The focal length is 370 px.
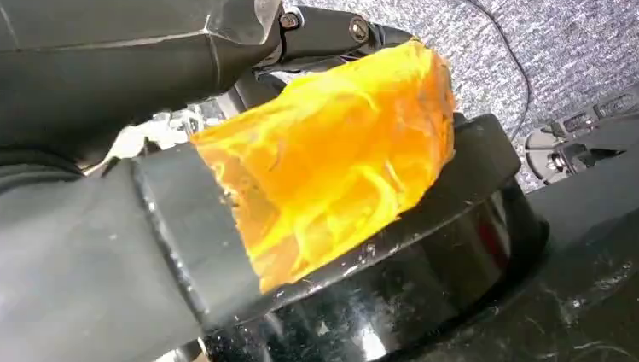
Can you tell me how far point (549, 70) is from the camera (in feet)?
1.329

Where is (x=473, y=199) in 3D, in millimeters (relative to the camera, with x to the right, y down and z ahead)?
(29, 3, 68)

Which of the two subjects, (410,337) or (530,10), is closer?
(410,337)

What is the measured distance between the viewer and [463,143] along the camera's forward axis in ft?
0.234

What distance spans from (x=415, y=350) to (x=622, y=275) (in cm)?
4.1

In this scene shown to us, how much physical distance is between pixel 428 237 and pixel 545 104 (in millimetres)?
445

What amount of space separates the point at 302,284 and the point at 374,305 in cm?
1.3

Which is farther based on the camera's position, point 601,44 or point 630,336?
point 601,44

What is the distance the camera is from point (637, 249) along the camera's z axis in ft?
0.217

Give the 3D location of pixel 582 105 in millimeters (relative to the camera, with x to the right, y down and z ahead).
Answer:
(299, -86, 396)

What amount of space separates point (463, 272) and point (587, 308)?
0.022 meters

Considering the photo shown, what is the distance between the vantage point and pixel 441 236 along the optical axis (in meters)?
0.067

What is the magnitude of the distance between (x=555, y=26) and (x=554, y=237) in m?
0.416

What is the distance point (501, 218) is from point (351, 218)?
0.035 meters

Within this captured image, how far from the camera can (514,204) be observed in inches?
3.17

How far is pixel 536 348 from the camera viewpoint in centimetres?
6.0

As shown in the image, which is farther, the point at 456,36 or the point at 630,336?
the point at 456,36

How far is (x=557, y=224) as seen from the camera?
8.6 centimetres

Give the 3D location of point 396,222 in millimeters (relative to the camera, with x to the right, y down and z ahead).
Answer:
(14, 7, 64)

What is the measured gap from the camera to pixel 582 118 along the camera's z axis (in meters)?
0.393

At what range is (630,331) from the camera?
0.061m
